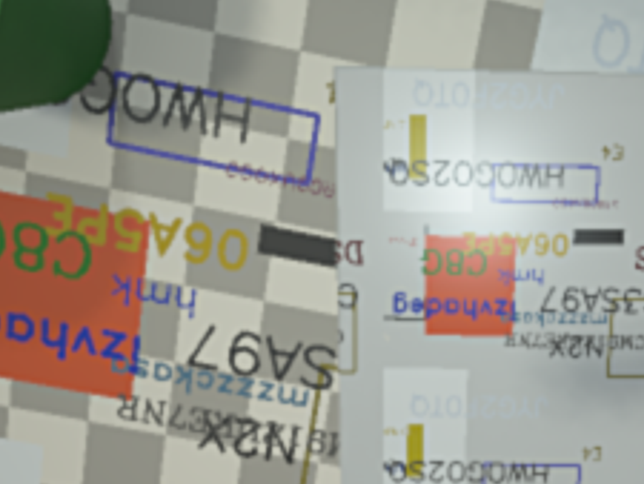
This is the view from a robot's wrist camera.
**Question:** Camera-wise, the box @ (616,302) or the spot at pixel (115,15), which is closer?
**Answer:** box @ (616,302)

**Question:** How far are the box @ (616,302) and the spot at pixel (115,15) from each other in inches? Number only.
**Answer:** 6.4

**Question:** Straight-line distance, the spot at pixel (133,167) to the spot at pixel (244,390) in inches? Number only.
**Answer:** 2.9

